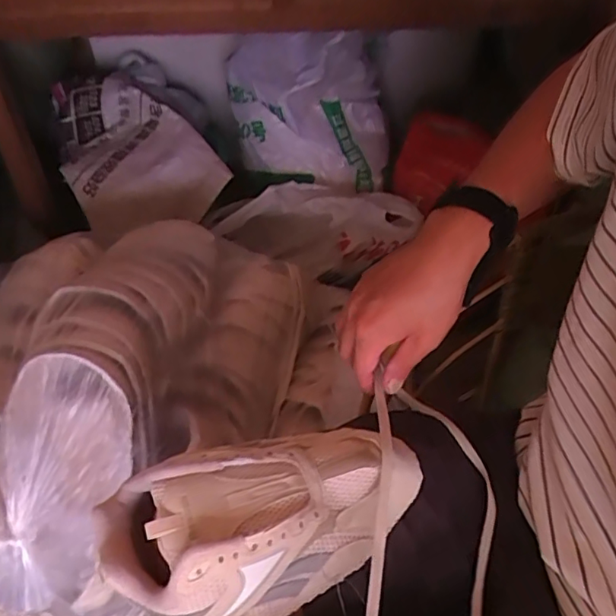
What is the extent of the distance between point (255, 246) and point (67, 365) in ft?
2.17

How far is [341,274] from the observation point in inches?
45.02

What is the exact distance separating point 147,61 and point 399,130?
67.8 cm

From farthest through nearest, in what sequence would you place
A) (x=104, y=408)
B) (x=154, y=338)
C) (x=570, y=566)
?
(x=154, y=338), (x=104, y=408), (x=570, y=566)

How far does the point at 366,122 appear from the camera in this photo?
3.637 ft

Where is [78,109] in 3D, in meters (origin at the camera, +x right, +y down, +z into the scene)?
(-0.533, -0.462, 1.288)

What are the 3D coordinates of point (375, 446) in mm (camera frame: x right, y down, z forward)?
(52, 107, 426)

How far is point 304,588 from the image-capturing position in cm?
40.1

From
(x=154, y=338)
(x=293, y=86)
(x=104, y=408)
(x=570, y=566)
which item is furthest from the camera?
(x=293, y=86)

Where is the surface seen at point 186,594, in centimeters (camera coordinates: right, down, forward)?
(-7.9, 18.6, 36.0)

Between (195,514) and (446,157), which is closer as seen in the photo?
(195,514)

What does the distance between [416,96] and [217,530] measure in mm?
944

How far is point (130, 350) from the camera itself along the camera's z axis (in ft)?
1.98

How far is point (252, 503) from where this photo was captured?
392 millimetres

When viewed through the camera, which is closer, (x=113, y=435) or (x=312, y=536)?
(x=312, y=536)

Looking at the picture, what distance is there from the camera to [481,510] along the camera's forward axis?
1.471ft

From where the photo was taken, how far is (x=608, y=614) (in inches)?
13.22

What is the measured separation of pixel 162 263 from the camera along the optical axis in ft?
2.55

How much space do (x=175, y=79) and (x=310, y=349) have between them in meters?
0.91

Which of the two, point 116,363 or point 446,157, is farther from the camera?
point 446,157

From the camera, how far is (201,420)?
65.3 cm

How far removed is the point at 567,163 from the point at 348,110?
738 millimetres

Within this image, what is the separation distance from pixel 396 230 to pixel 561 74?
0.66 meters
